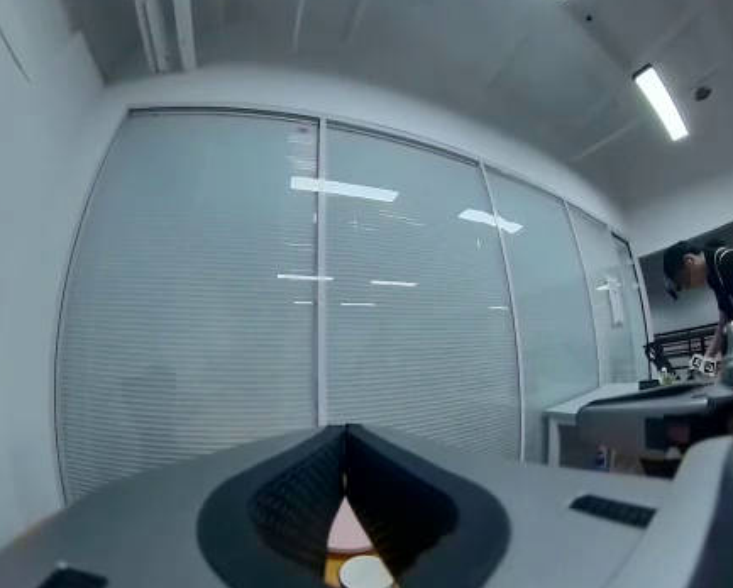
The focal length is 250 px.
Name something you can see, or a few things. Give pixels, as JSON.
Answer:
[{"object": "person", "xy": [720, 288]}]

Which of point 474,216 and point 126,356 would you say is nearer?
point 126,356

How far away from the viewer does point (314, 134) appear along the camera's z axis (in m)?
1.122

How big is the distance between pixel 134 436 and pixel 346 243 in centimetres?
107.0

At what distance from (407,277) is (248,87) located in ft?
4.156

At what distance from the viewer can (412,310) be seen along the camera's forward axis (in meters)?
1.055

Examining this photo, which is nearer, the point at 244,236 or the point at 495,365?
the point at 244,236

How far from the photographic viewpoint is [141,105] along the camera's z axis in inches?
31.78

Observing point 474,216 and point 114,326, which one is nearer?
point 114,326

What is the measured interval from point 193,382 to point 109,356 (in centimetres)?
33.5

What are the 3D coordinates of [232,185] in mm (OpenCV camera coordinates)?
(-546, -459, 932)

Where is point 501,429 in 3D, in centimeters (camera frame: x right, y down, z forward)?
(66.1, 63.8, 107.0)

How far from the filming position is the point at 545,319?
1.345m

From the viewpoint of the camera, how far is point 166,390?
66.7 centimetres

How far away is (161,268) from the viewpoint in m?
0.759

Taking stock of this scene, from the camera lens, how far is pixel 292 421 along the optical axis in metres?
0.791

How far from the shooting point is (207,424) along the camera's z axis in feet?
2.254

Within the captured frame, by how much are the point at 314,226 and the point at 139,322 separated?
2.488 feet
